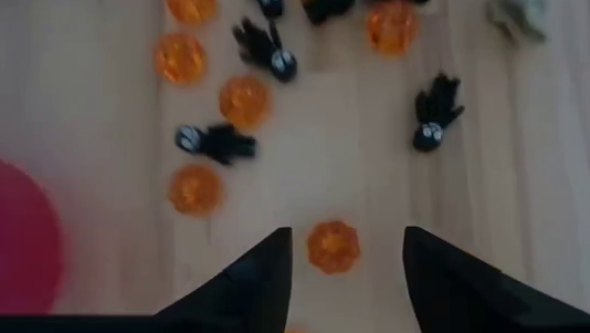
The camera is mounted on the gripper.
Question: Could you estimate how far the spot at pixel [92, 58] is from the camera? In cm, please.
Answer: 18.3

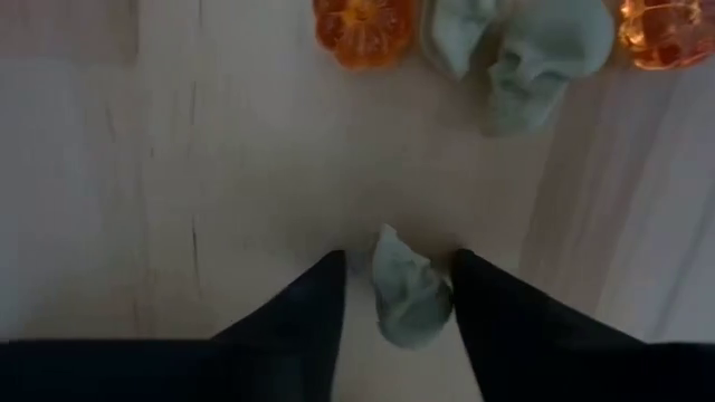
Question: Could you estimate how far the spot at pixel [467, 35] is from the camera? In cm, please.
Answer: 8.5

